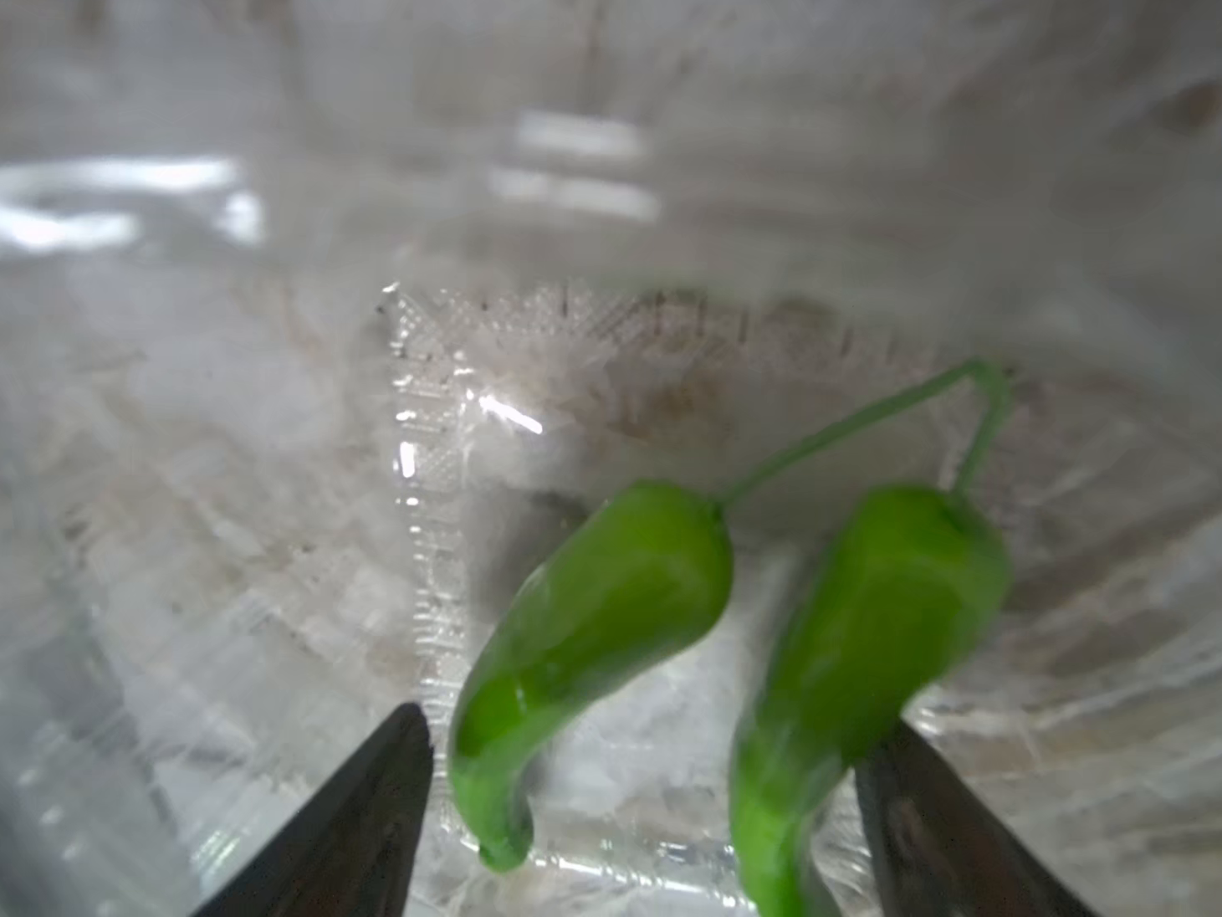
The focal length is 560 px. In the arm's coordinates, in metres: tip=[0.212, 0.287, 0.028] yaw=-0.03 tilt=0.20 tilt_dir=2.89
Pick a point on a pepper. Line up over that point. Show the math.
Pepper: at (880, 608)
Where the gripper would land: (661, 662)
Gap right in the picture ≈ 0.032 m
Gap up in the picture ≈ 0.033 m
Picture right, in the arm's axes = (cos(yaw), sin(yaw)) = (cos(-0.03), sin(-0.03)) = (1.000, -0.030)
Picture up, in the arm's axes = (-sin(yaw), cos(yaw)) = (0.030, 1.000)
Move = gap right × picture right + gap up × picture up = 0.032 × (1.000, -0.030) + 0.033 × (0.030, 1.000) = (0.033, 0.032) m
Goal = tip + move = (0.212, 0.287) + (0.033, 0.032) = (0.245, 0.319) m
Distance to move = √(0.033² + 0.032²) = 0.046 m
Lined up before moving (within 0.02 m)? 0.046 ≥ 0.02, so no
